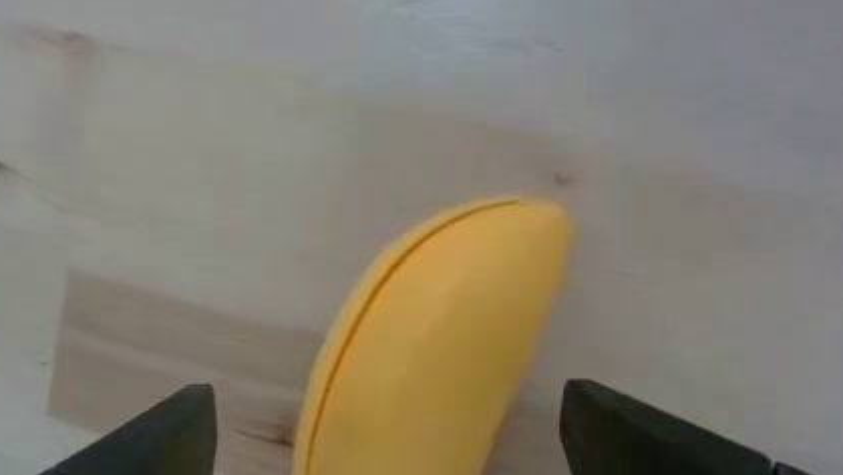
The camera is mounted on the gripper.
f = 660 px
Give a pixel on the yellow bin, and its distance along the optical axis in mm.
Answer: I can't answer that: there isn't a yellow bin in the photo.
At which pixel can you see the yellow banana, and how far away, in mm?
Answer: (x=417, y=421), 112 mm
